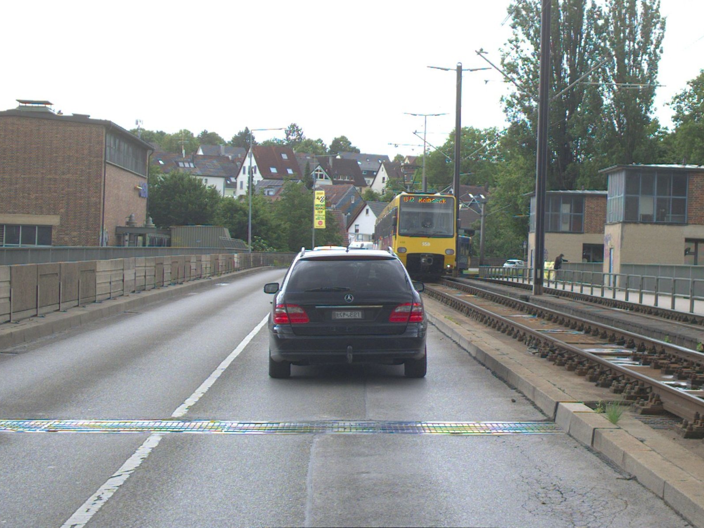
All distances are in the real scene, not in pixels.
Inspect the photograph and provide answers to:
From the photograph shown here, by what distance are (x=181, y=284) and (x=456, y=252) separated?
18549 millimetres

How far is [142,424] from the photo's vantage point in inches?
491

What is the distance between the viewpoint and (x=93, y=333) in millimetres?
25104

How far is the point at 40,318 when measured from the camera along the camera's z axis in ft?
80.6

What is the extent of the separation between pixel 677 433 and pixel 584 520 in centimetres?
384

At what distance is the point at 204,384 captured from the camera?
632 inches

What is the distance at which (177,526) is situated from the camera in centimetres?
789

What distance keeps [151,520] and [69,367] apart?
33.6ft

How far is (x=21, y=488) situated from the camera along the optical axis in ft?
29.8

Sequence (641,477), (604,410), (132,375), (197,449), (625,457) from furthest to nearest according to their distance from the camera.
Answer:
1. (132,375)
2. (604,410)
3. (197,449)
4. (625,457)
5. (641,477)

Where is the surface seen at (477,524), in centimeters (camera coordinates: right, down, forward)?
(67, 138, 808)

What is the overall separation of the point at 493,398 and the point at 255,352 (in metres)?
6.93

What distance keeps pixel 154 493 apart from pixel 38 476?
1.05 m

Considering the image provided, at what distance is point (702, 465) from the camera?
30.4 feet

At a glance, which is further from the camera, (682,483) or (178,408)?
(178,408)

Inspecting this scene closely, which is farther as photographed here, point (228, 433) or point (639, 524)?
point (228, 433)

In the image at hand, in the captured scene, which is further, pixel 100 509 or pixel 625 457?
pixel 625 457

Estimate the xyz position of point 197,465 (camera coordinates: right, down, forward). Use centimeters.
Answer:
(-104, 134, 1013)

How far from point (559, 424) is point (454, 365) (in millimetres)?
6280

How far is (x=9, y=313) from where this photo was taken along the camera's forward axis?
22.8m

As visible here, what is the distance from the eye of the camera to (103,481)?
9.53 m

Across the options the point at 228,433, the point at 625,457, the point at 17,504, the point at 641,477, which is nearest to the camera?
the point at 17,504

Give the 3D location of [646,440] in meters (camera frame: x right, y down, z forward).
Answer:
(2.05, 1.22, 10.47)
